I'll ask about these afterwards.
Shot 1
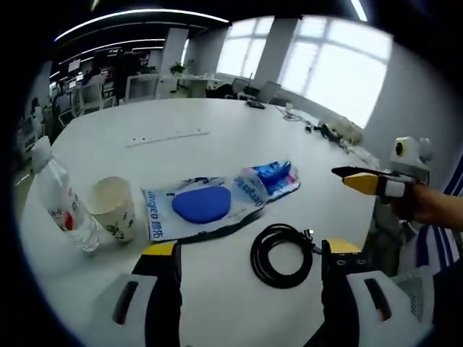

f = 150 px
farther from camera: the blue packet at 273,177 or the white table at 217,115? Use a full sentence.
As for the blue packet at 273,177 and the white table at 217,115, the farther away is the white table.

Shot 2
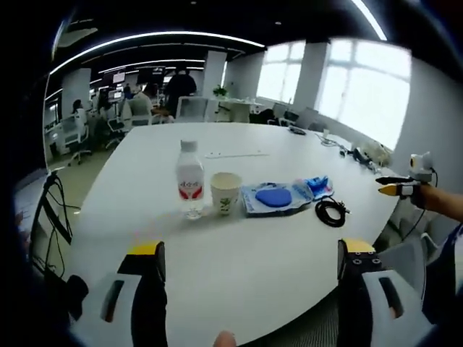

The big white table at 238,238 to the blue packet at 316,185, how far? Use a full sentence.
The real-world distance between the big white table at 238,238 and the blue packet at 316,185 is approximately 333 millimeters.

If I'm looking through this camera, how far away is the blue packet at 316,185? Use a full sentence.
In camera coordinates, the blue packet at 316,185 has a depth of 489 millimeters.

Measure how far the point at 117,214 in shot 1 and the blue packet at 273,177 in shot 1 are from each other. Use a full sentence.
Going straight from the point at 117,214 in shot 1 to the blue packet at 273,177 in shot 1 covers 316 millimeters.

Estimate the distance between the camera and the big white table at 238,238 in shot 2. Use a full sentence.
In camera coordinates, the big white table at 238,238 in shot 2 has a depth of 301 millimeters.

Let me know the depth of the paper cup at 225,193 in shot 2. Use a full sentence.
The image puts the paper cup at 225,193 in shot 2 at a depth of 312 millimeters.

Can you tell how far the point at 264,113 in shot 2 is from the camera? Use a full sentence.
Along the camera's viewing axis, the point at 264,113 in shot 2 is 2677 millimeters out.

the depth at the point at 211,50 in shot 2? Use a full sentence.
The camera sees the point at 211,50 in shot 2 at a depth of 4002 millimeters.

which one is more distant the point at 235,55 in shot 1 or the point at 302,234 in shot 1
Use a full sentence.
Between the point at 235,55 in shot 1 and the point at 302,234 in shot 1, the more distant from the lens is the point at 235,55 in shot 1.

